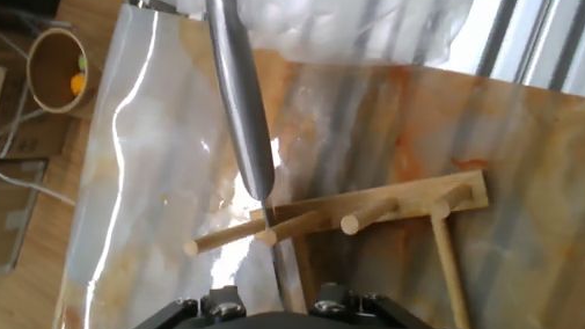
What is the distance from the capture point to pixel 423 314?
13.24 inches

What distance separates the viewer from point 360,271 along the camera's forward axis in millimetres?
351

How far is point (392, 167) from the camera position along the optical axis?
1.110 ft

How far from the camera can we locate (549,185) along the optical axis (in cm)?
30.4

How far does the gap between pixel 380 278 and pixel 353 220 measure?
0.12m

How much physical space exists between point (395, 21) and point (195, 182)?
7.19 inches

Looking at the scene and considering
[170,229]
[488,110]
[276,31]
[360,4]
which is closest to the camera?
[276,31]

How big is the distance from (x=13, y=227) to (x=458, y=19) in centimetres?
158.3

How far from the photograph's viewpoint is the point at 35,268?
1.61 meters

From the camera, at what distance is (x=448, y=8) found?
320 mm

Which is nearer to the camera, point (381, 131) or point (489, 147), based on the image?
point (489, 147)

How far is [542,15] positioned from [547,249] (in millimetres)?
135

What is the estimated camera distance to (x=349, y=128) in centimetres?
34.8

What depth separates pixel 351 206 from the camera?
1.107 ft

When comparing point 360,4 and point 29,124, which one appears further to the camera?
point 29,124

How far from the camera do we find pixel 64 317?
44.2 cm

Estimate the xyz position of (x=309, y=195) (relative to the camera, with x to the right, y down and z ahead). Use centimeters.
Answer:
(1.2, 2.1, 36.1)

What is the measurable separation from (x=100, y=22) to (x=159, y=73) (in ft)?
3.96

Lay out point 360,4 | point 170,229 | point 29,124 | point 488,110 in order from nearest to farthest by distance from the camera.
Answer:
point 488,110 → point 360,4 → point 170,229 → point 29,124

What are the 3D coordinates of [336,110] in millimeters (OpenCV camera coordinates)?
(30, -36, 350)

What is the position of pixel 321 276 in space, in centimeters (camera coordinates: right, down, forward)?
(2.0, 7.7, 36.2)

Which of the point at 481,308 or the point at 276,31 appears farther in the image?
the point at 481,308

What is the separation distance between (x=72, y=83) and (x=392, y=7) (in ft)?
4.12
